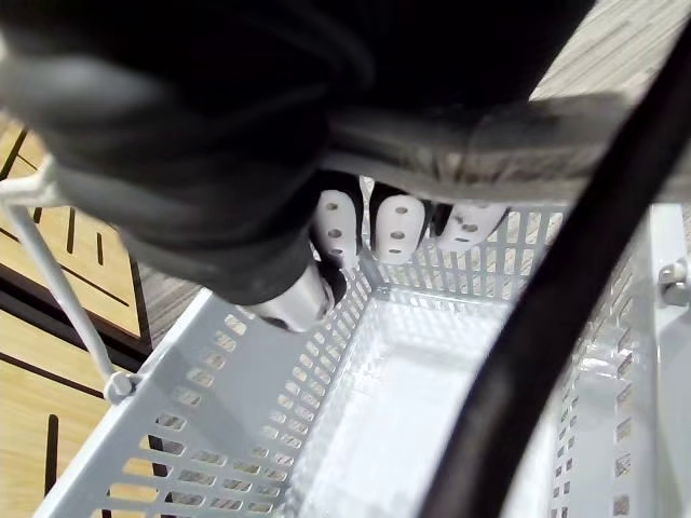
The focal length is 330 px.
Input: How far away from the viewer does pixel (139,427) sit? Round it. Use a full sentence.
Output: In this image, the depth of pixel (139,427) is roughly 18 centimeters.
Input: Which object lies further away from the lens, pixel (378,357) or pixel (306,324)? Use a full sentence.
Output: Comparing pixel (378,357) with pixel (306,324), the object at greater depth is pixel (378,357).
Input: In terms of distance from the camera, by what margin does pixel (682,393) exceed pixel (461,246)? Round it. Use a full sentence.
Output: With pixel (461,246) set to zero depth, pixel (682,393) sits at 3 centimeters.
